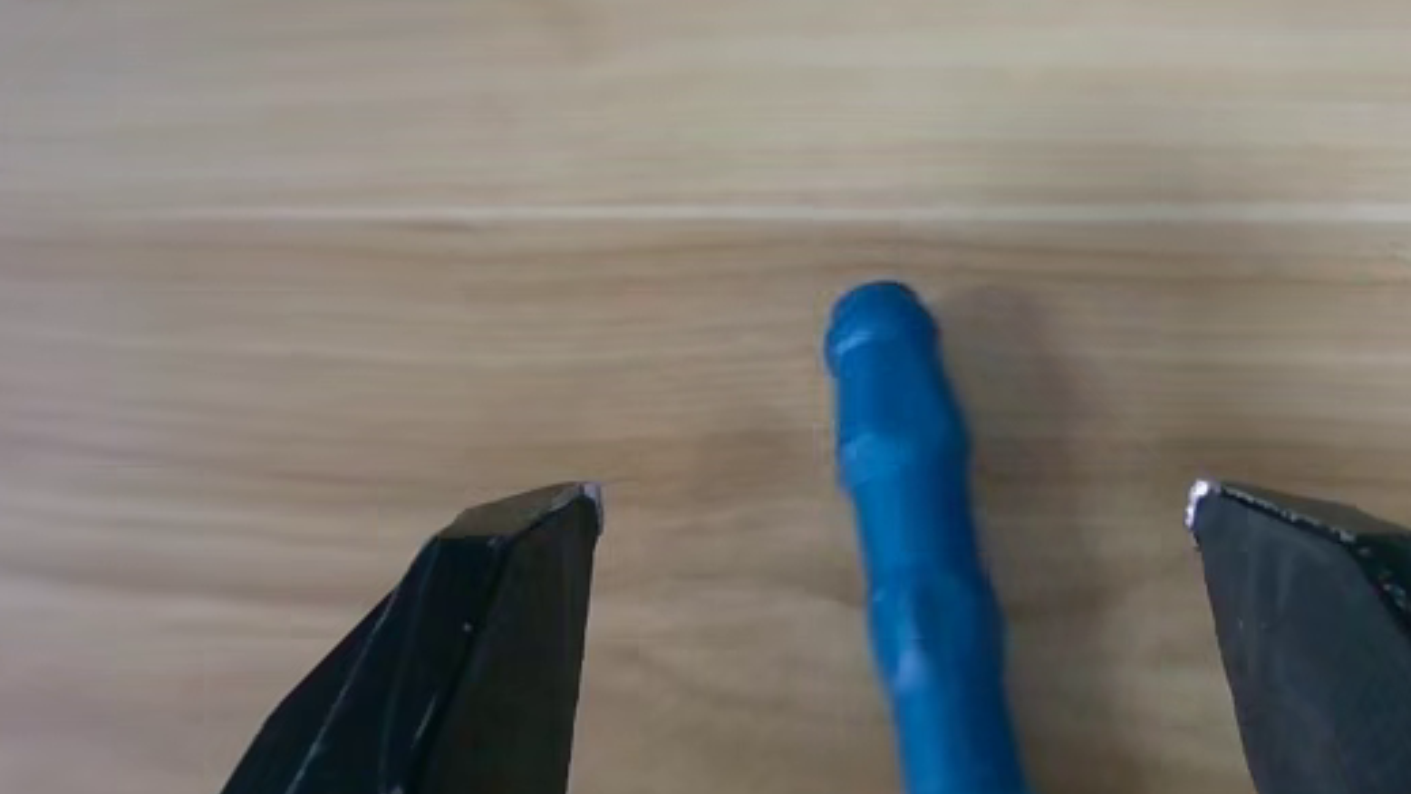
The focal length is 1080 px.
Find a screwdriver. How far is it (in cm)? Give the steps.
Pixel: (928, 615)
Endpoints: (874, 655), (1005, 631)
Size in pixels = √((1005 - 874)² + (655 - 631)²) = 133 px
Real size ≈ 1.7 cm
Distance from the camera = focal length · real size / size in pixels = 1080 · 1.7 / 133 = 13.8 cm
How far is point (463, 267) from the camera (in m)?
0.179
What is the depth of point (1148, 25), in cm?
18.5
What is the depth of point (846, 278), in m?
0.169
